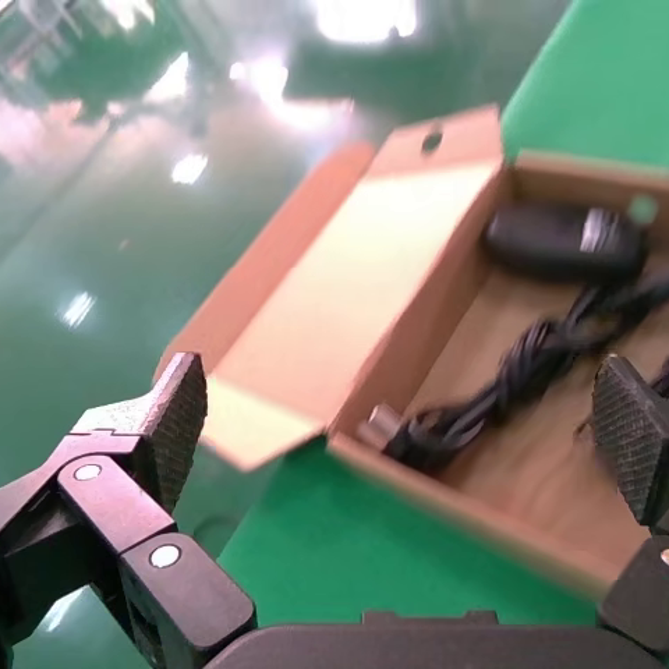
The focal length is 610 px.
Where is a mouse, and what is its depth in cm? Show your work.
Pixel: (563, 239)
Edges: (482, 239), (648, 250)
Apparent size = sqrt((648 - 482)^2 + (250 - 239)^2) = 166 px
Actual size ≈ 10.3 cm
Distance = focal length * actual size / apparent size = 610 * 10.3 / 166 = 37.8 cm
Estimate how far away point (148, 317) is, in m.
1.593
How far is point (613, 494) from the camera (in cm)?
32.2
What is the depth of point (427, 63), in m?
1.732
